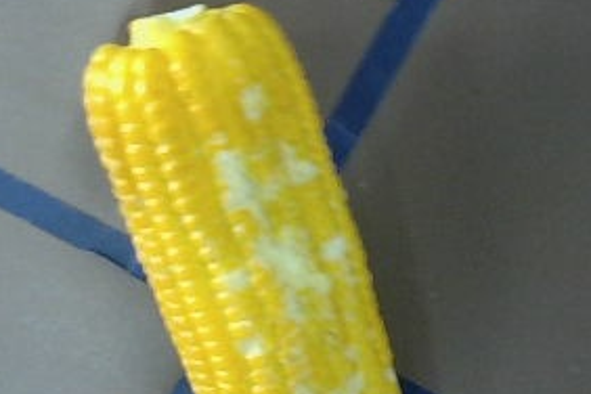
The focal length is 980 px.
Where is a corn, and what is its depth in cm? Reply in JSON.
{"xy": [200, 112], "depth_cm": 22.5}
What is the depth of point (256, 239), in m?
0.23
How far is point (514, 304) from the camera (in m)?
0.29
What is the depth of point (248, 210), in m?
0.23
